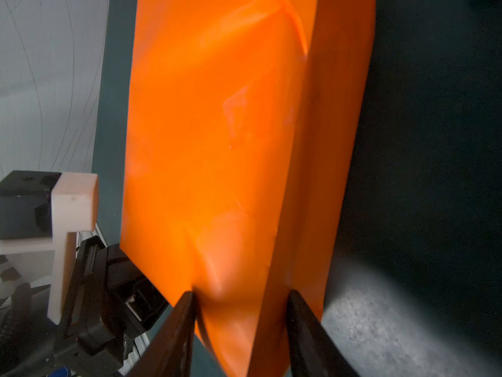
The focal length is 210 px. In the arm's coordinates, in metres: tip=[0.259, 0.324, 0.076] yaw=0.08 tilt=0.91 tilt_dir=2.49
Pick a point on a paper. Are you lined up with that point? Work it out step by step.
Paper: pixel (216, 163)
Going straight down, the gripper lands at: (235, 302)
Error right in the picture ≈ 0.008 m (as if seen from straight overhead; perspective puts the point's pixel left of the landing spot)
Error up in the picture ≈ 0.056 m
Picture right, in the arm's axes = (cos(yaw), sin(yaw)) = (cos(0.08), sin(0.08)) = (0.997, 0.080)
Picture up, in the arm's axes = (-sin(yaw), cos(yaw)) = (-0.080, 0.997)
Move = error right × picture right + error up × picture up = 0.008 × (0.997, 0.080) + 0.056 × (-0.080, 0.997) = (0.003, 0.056) m
Target = tip + move = (0.259, 0.324) + (0.003, 0.056) = (0.262, 0.380) m
Length of the move = √(0.003² + 0.056²) = 0.056 m
Lined up (within 0.02 m)? 0.056 ≥ 0.02, so no
